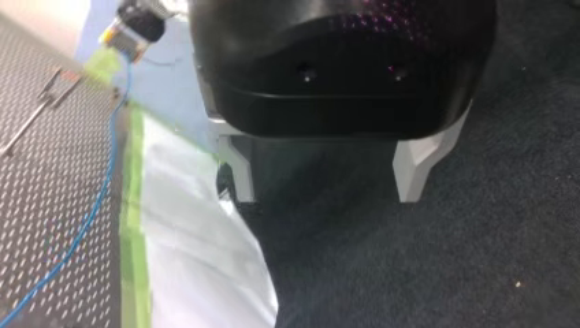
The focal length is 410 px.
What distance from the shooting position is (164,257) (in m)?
0.759

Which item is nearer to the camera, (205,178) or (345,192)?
(345,192)

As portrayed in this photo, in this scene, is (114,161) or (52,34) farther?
(52,34)

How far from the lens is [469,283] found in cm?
63.8

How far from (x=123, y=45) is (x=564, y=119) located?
0.727 metres

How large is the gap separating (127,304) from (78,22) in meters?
0.865

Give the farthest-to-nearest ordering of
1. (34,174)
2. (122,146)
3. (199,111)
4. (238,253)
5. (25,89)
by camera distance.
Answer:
1. (199,111)
2. (238,253)
3. (122,146)
4. (25,89)
5. (34,174)

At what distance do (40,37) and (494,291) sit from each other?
40.23 inches

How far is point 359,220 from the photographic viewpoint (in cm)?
87.3

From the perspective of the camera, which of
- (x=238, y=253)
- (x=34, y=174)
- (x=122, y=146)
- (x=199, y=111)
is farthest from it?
(x=199, y=111)

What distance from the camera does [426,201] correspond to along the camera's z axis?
768 mm

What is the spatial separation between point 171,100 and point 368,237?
0.753m

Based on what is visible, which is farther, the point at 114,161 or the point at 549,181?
the point at 114,161

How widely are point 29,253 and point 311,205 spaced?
23.60 inches

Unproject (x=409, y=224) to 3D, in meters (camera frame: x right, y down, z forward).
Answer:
(0.213, 0.089, 0.772)

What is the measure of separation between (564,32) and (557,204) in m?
0.354

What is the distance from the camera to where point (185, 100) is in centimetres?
129.1

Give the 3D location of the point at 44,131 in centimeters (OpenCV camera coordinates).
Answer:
(-43.6, -7.9, 72.6)

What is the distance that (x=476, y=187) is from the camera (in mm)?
719

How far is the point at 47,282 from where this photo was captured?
21.26 inches

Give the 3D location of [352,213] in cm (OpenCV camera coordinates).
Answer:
(12.5, 8.0, 90.1)

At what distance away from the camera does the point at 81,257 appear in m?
0.610

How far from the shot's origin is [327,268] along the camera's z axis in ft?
2.819
